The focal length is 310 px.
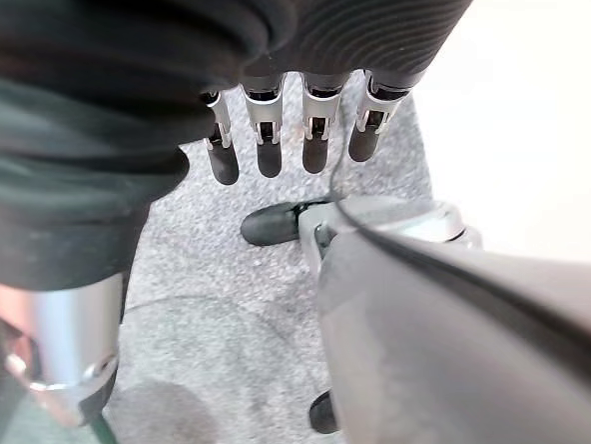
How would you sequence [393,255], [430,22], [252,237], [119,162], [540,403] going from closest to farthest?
[119,162] → [430,22] → [540,403] → [393,255] → [252,237]

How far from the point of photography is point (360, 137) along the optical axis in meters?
0.159

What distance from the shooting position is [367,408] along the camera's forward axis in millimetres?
143

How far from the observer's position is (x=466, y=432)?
0.106 metres

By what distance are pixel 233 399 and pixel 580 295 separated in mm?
623

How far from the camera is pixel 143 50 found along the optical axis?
42mm

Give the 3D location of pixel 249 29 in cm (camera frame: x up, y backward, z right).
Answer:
(3.0, -5.1, -0.7)

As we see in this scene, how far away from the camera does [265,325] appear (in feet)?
1.933

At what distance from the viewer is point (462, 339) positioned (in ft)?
0.443

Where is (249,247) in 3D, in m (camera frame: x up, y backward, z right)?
(-0.049, -0.584, -0.086)

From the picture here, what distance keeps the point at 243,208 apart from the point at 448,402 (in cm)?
49.8

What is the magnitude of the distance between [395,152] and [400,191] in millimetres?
71

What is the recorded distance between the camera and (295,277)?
0.589 m

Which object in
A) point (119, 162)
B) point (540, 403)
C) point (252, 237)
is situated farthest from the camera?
point (252, 237)

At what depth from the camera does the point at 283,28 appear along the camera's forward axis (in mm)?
56

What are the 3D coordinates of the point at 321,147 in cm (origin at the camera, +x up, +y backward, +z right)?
(3.9, -17.0, 1.4)

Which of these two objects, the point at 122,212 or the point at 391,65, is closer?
the point at 122,212

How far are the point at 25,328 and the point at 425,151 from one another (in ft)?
2.121

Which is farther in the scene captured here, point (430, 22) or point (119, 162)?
point (430, 22)

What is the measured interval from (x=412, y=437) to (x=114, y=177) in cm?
13.5

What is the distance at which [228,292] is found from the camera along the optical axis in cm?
58.5

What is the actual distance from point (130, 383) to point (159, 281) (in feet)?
0.694

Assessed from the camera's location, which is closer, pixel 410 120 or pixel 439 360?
pixel 439 360
